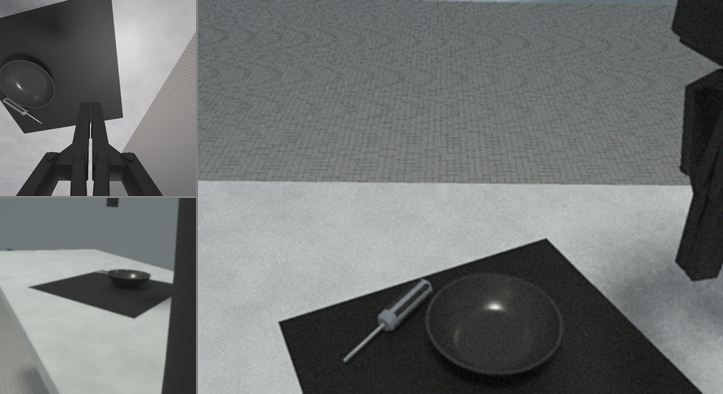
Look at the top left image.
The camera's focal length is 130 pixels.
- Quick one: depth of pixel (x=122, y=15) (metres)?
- 0.254 metres
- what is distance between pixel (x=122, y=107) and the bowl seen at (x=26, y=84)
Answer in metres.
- 0.265 metres
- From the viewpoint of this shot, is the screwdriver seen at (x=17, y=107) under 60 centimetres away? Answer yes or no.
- Yes
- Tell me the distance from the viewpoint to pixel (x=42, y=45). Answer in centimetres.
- 27.5 centimetres
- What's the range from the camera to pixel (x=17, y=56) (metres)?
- 0.283 metres
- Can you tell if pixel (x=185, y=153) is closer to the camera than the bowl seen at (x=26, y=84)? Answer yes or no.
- No
